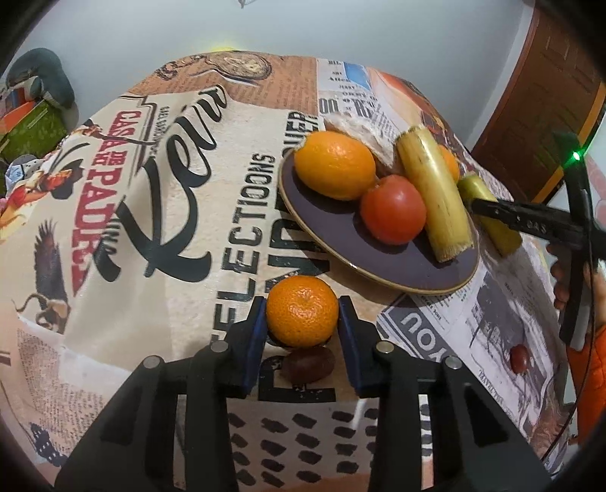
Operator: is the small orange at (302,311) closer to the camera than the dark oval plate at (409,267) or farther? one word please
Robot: Closer.
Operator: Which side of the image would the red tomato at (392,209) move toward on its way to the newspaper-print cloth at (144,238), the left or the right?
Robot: Left.
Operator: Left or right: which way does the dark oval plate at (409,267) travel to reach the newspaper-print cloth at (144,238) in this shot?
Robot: Left.
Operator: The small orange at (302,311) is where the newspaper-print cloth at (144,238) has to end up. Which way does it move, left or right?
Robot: Right.
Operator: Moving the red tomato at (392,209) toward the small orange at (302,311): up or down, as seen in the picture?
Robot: Down.
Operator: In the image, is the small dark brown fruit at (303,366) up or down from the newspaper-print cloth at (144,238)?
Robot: Down.
